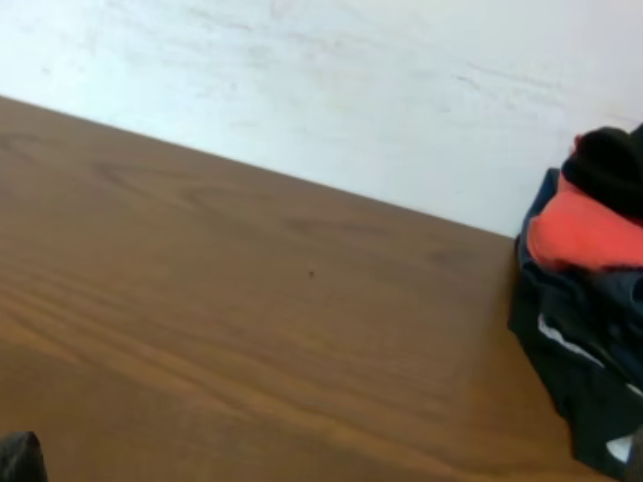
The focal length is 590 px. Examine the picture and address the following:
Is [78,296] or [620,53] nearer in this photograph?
[78,296]

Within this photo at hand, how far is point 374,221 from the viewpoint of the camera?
0.579 meters

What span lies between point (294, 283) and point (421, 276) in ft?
0.385

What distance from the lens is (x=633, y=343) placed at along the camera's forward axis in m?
0.353

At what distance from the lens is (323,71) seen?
58.9cm

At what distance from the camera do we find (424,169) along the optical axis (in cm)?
60.4

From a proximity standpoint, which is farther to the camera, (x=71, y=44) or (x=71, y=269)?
(x=71, y=44)

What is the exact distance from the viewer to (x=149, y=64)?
2.069 ft

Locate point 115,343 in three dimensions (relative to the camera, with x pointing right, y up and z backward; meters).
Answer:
(-0.126, -0.063, -0.360)

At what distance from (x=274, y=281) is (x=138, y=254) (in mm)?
106

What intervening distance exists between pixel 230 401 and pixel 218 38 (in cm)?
40.2

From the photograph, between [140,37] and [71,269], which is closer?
[71,269]

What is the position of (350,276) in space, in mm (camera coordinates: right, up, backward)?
(24, -29, -482)

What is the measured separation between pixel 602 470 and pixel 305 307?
0.717 ft

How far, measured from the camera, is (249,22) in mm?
588

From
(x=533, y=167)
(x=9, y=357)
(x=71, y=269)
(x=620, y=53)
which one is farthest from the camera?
(x=533, y=167)

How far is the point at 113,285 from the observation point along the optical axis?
410mm

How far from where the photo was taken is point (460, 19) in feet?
1.771

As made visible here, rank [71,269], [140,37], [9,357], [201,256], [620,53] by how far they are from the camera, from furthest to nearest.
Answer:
[140,37], [620,53], [201,256], [71,269], [9,357]

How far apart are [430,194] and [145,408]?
388mm

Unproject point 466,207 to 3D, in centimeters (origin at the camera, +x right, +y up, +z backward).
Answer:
(15.1, 3.4, -61.0)

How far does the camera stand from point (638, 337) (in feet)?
1.147

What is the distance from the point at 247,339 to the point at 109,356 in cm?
8.6
